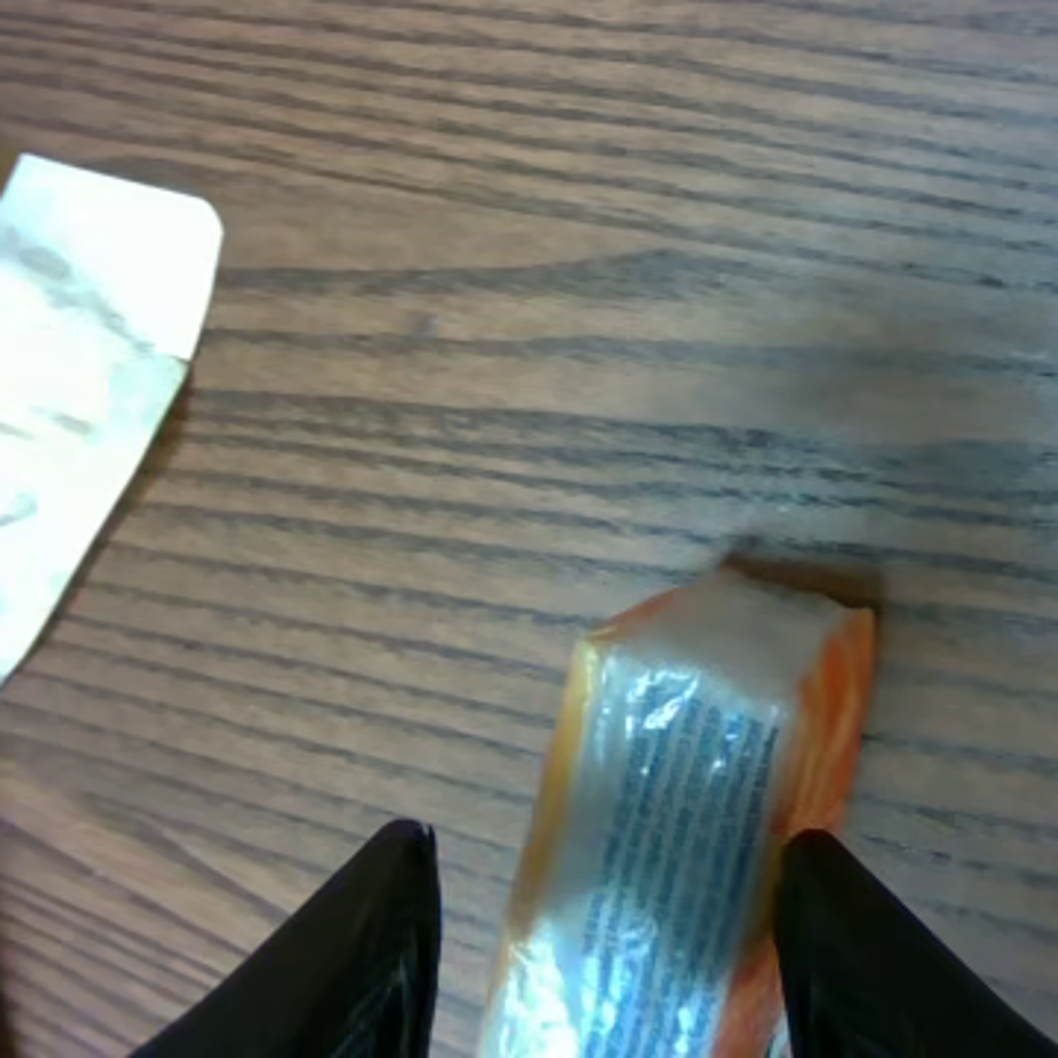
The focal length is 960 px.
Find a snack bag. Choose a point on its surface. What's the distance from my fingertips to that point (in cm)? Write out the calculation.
Where the fingertips would meet: at (616, 875), depth ≈ 9.5 cm
Snack bag: at (706, 733), depth ≈ 9.0 cm
Ahead = object depth - fingertip depth = 9.0 - 9.5 = -0.5 cm
Right of the fingertips ≈ 0.9 cm
Down from the fingertips ≈ -1.5 cm
Total distance = √(ahead² + right² + down²) = √((-0.5)² + 0.9² + (-1.5)²) = 1.8 cm
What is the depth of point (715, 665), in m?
0.093
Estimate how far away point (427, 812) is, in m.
0.161
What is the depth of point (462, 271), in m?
0.152
